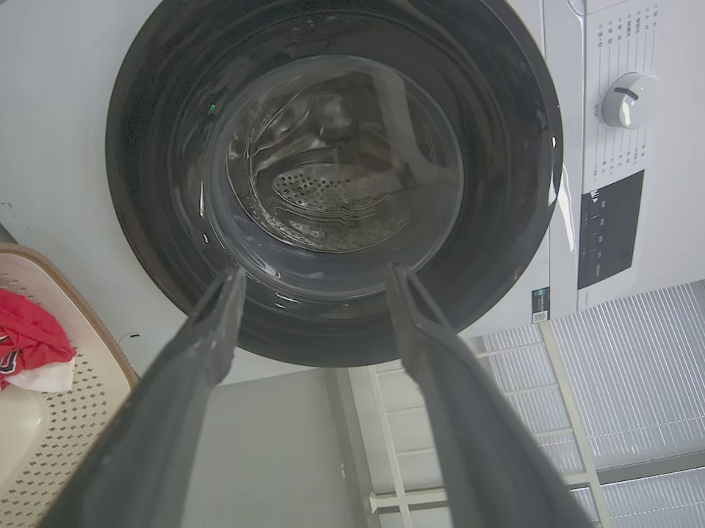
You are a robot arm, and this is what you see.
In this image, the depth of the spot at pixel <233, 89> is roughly 36.8 cm.
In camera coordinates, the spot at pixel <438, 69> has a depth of 35.0 cm.
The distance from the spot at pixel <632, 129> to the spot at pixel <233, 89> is 44.0 cm.
